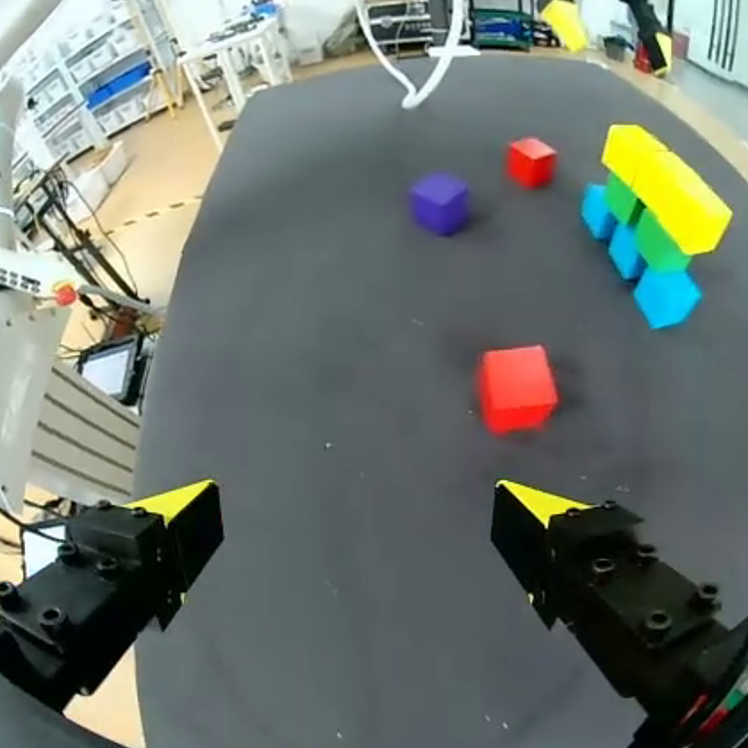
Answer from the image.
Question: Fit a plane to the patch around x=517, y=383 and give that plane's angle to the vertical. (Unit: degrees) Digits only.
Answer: 90

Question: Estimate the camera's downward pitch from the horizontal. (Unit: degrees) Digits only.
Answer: 61

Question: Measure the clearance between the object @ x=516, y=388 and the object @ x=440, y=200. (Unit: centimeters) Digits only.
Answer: 11.5

